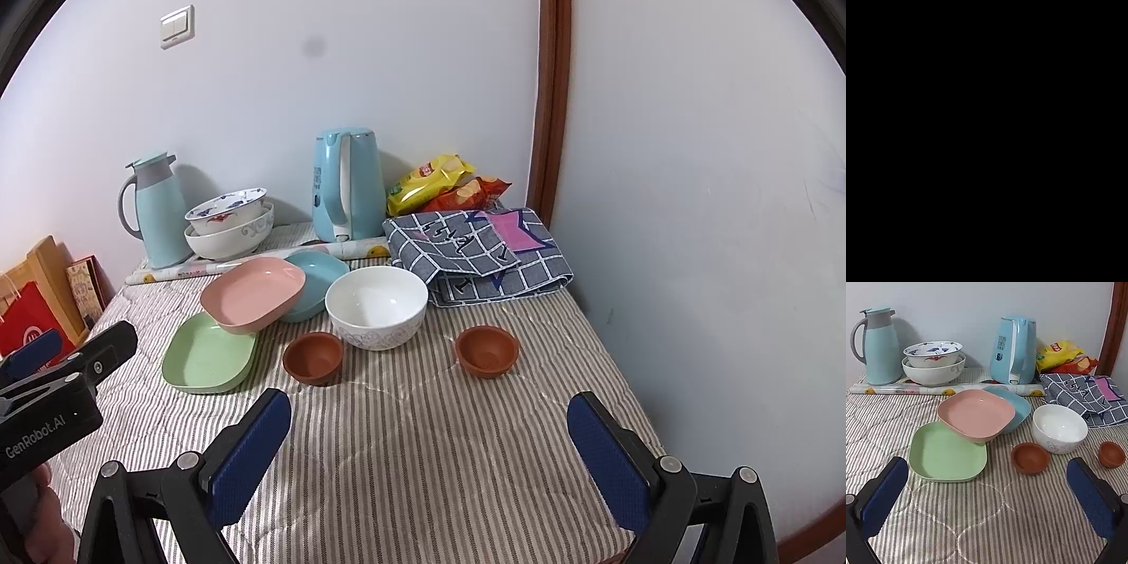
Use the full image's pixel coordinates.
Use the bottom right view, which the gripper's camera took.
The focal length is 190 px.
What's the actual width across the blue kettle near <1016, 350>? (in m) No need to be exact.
0.13 metres
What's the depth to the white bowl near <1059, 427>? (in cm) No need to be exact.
41 centimetres
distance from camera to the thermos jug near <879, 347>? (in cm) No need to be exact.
47 centimetres
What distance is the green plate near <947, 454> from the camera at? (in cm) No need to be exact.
35 centimetres
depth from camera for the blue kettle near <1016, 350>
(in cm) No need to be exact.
46 centimetres
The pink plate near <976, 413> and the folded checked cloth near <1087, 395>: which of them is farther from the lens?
The folded checked cloth
